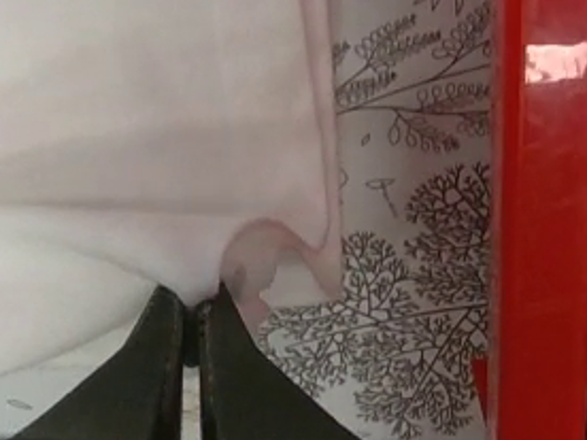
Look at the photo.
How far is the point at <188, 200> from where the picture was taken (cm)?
19.9

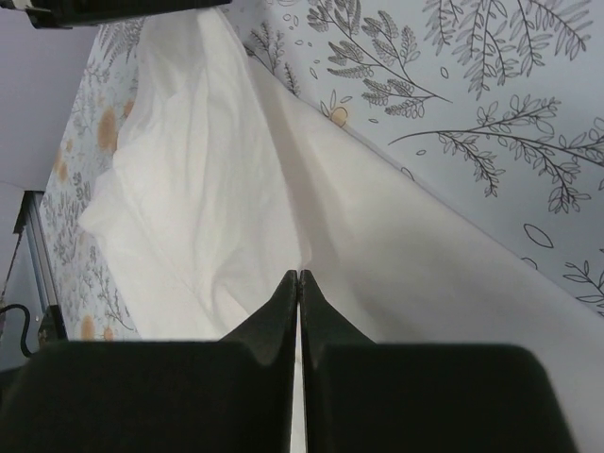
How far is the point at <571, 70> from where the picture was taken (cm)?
12.4

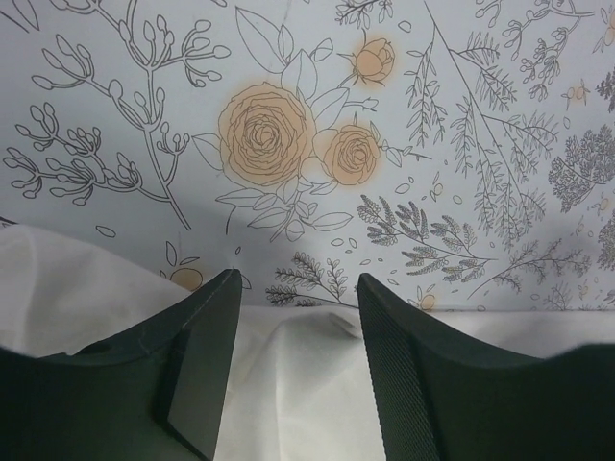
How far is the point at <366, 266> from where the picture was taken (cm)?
18.9

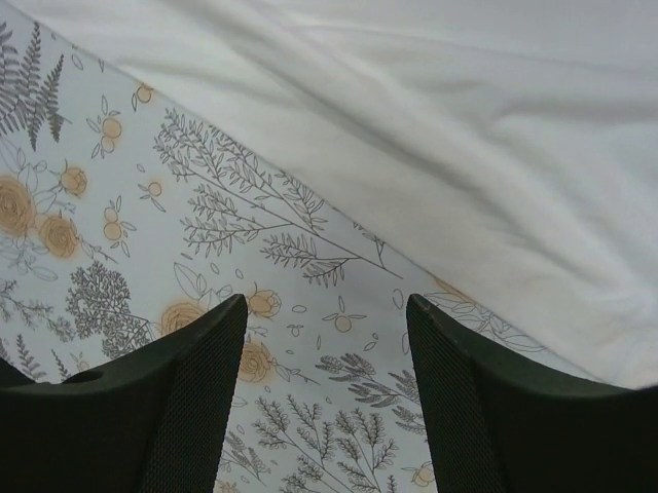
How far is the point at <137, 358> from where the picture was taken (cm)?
8.7

